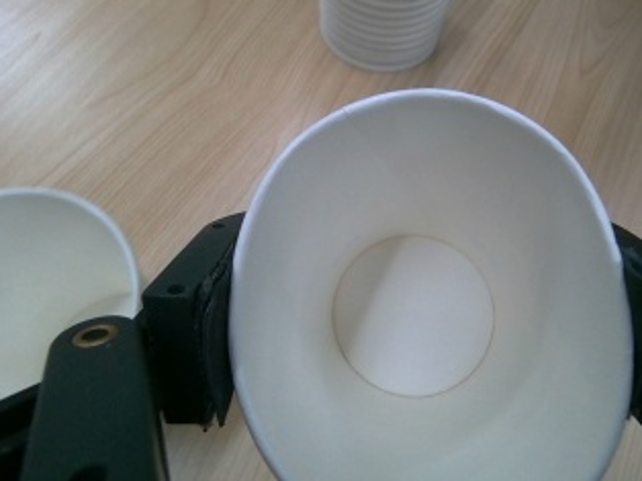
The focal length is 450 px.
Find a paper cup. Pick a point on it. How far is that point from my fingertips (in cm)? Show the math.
Where the fingertips would meet: pixel (401, 243), depth ≈ 11.2 cm
Paper cup: pixel (430, 297), depth ≈ 13.5 cm
Ahead = object depth - fingertip depth = 13.5 - 11.2 = 2.3 cm
Right of the fingertips ≈ 1.1 cm
Down from the fingertips ≈ 1.7 cm
Straight-line distance = √(ahead² + right² + down²) = √(2.3² + 1.1² + 1.7²) = 3.1 cm
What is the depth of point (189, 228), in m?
0.209
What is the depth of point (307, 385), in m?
0.093
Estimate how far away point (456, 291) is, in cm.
13.3
